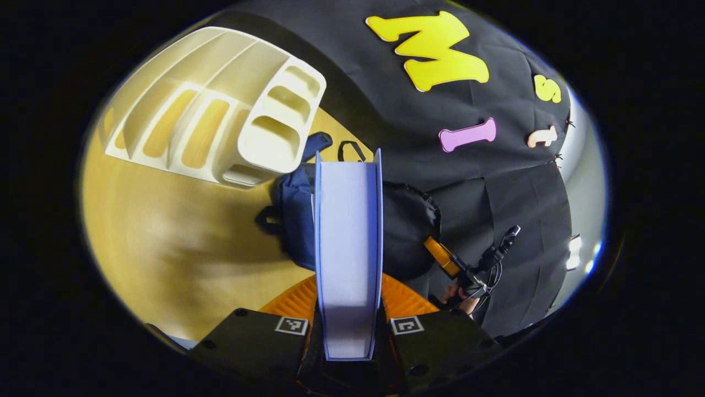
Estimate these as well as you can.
The depth of the surface at (327, 135) is 52.3 centimetres.
Along the camera's viewing axis, the bookshelf at (220, 110) is 21.1 centimetres out.
Measured from the camera, the schoolbag at (407, 231) is 35.8 centimetres away.
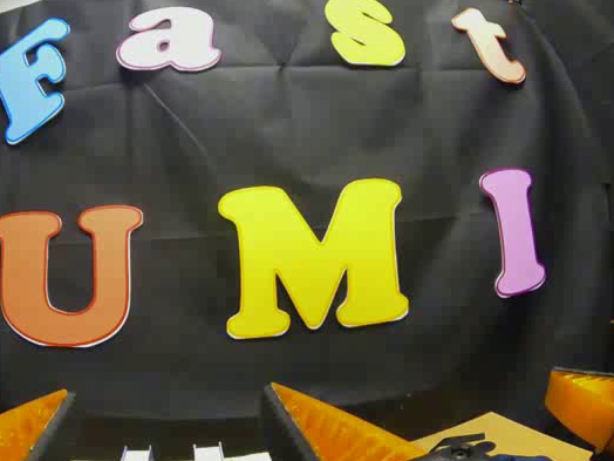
The depth of the surface at (483, 175) is 75.7 centimetres.
Along the camera's viewing axis, the surface at (383, 340) is 67.8 centimetres out.
Measured from the camera, the surface at (223, 135) is 70.7 centimetres away.
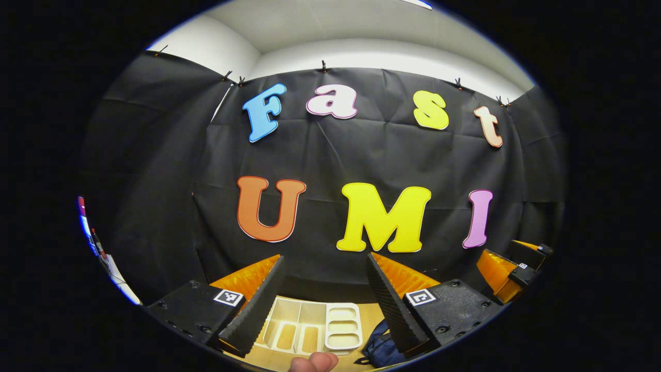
The depth of the surface at (271, 109) is 71.6 centimetres.
Along the camera's viewing axis, the surface at (217, 160) is 69.6 centimetres out.
Measured from the camera, the surface at (267, 224) is 64.9 centimetres away.
